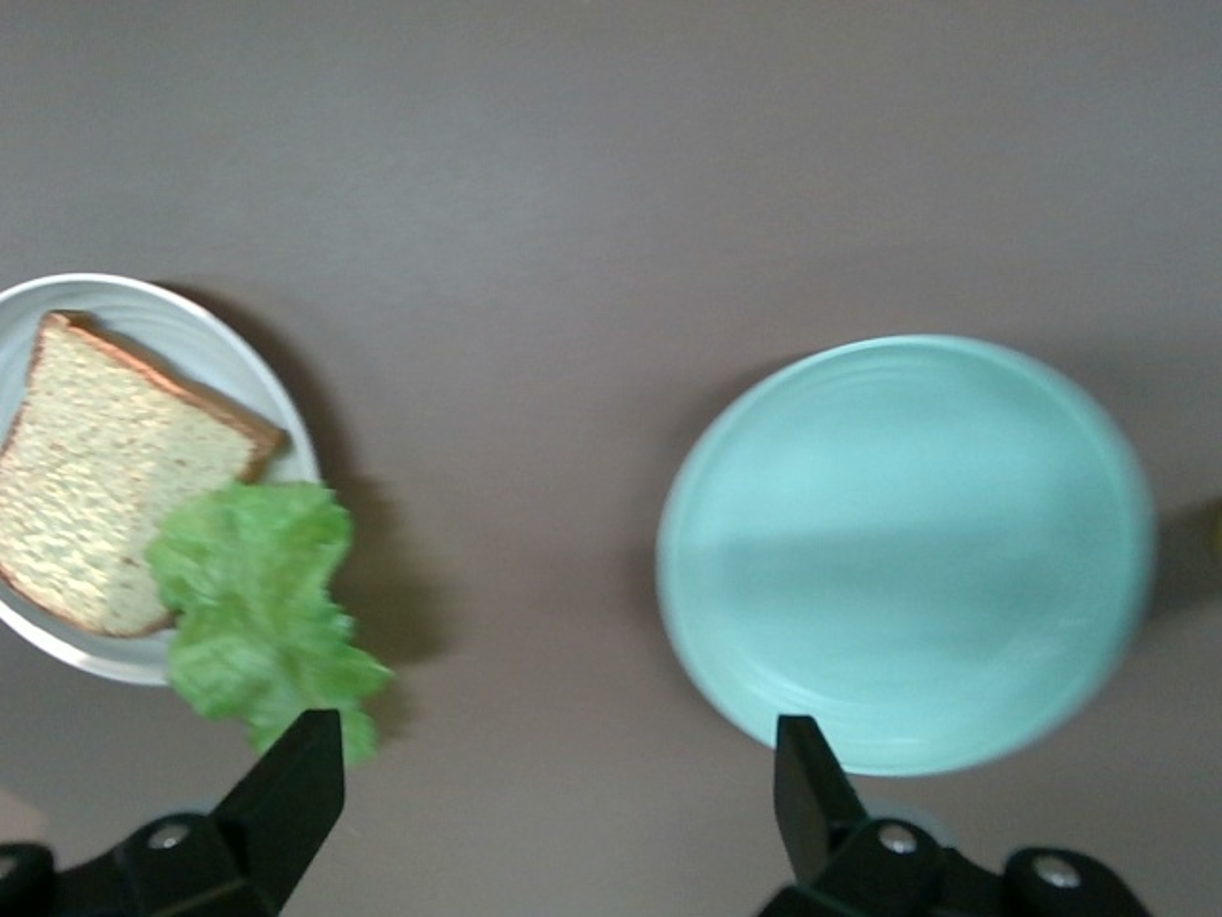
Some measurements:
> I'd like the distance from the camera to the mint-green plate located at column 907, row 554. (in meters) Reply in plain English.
Measured from the camera, the mint-green plate located at column 907, row 554 is 0.33m away.
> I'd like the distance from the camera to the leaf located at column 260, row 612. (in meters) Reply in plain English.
Measured from the camera, the leaf located at column 260, row 612 is 0.34m away.
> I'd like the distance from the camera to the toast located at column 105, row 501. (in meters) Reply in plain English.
Measured from the camera, the toast located at column 105, row 501 is 0.35m away.
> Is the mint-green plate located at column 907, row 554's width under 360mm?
Yes.
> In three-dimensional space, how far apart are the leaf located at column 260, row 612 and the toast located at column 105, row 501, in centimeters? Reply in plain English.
Measured point to point, the leaf located at column 260, row 612 and the toast located at column 105, row 501 are 10cm apart.
